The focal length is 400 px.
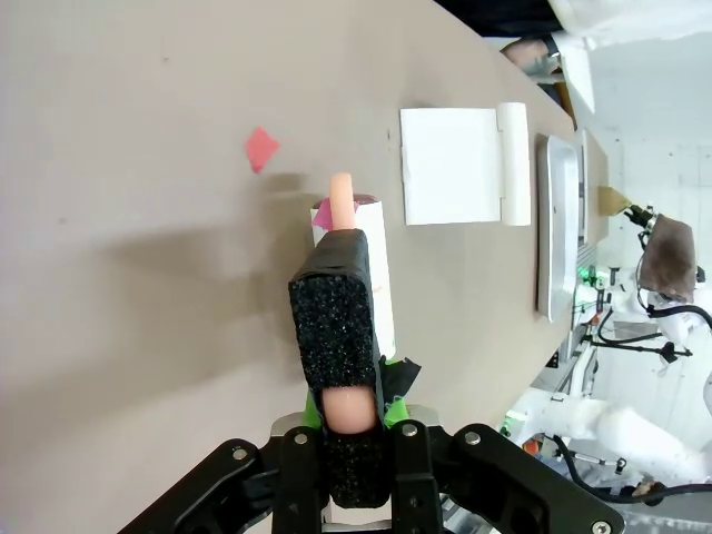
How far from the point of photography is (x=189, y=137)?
0.188 metres

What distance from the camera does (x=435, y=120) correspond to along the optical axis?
32.6 centimetres

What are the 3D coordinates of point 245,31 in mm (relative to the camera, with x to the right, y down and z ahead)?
(-71, -154, 201)

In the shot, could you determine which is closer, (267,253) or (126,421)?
(126,421)

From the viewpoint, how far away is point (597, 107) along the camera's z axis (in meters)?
2.994

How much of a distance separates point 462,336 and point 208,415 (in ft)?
1.062

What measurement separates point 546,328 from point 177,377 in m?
0.795

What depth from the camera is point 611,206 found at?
2.103 metres

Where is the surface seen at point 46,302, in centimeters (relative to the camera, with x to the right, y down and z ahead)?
(-14.2, 0.7, 14.0)

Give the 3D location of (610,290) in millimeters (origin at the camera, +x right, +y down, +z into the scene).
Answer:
(1390, 20, 1979)

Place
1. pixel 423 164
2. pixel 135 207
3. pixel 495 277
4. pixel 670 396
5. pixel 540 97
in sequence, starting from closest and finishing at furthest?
1. pixel 135 207
2. pixel 423 164
3. pixel 495 277
4. pixel 540 97
5. pixel 670 396

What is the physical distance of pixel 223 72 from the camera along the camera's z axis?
0.644 ft

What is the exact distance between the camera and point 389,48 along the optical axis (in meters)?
0.306

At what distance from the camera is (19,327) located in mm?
130

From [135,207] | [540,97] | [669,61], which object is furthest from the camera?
[669,61]

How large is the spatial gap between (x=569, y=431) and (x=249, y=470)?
102.7cm

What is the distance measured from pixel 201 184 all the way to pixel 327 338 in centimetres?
14.2

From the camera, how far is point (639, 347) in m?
2.136

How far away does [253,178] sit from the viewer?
0.731 feet

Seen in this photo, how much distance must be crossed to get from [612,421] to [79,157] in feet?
3.540

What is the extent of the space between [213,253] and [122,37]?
0.421ft

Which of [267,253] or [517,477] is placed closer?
[517,477]

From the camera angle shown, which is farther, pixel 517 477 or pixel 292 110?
pixel 292 110
